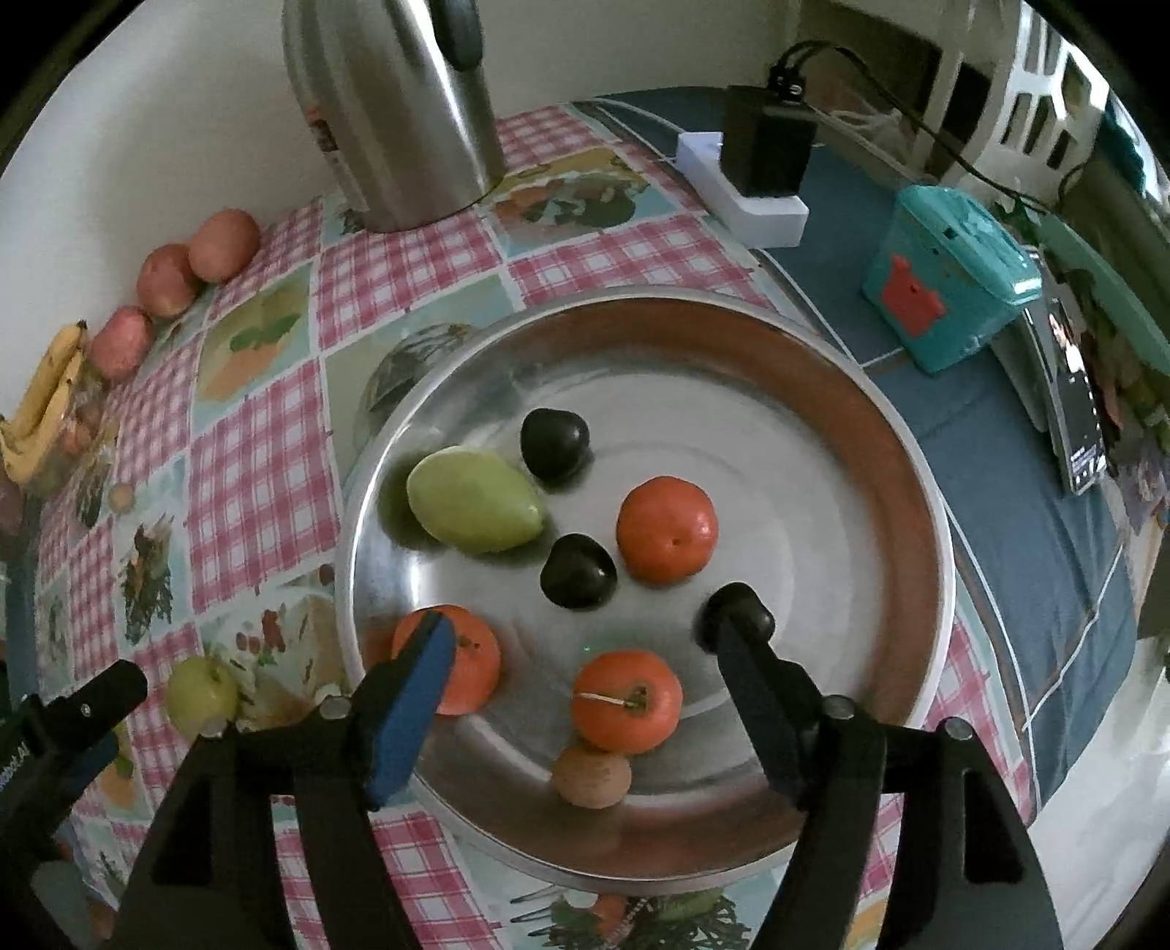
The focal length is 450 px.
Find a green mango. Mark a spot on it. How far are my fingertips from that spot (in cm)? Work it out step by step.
Where the fingertips would meet: at (586, 625), depth ≈ 12.9 cm
Green mango: at (469, 499), depth ≈ 15.6 cm
Ahead = object depth − fingertip depth = 15.6 − 12.9 = 2.7 cm
Right of the fingertips ≈ -4.2 cm
Down from the fingertips ≈ -3.7 cm
Total distance = √(ahead² + right² + down²) = √(2.7² + (-4.2)² + (-3.7)²) = 6.2 cm
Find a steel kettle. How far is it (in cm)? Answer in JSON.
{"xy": [436, 156], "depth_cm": 22.1}
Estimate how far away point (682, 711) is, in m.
0.16
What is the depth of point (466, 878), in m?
0.14
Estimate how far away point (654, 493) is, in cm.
15.3
